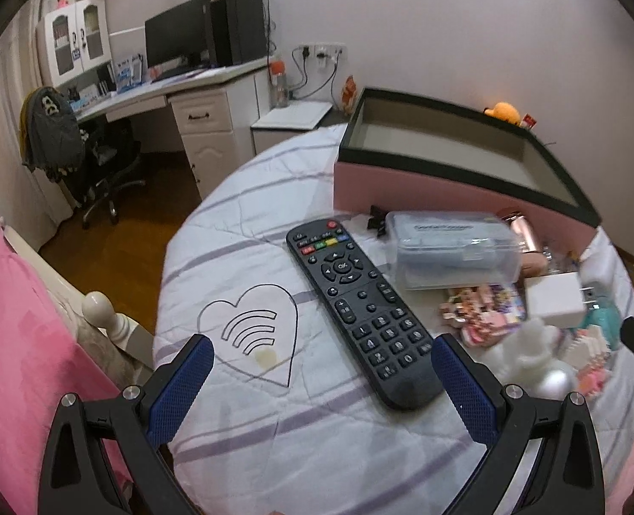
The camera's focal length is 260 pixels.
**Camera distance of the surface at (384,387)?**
11.7 cm

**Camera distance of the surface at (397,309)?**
14.6 cm

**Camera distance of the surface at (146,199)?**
147.4 cm

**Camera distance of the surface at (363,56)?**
101.6 cm

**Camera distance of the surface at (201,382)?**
9.2 cm

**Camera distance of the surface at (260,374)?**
13.3 cm

